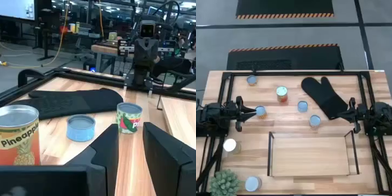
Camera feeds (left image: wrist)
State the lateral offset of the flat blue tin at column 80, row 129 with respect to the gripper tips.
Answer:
0.081 metres left
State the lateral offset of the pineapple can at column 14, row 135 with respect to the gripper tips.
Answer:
0.146 metres left
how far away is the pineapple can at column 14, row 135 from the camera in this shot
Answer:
0.239 metres
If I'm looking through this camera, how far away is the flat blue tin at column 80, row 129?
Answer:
0.374 metres
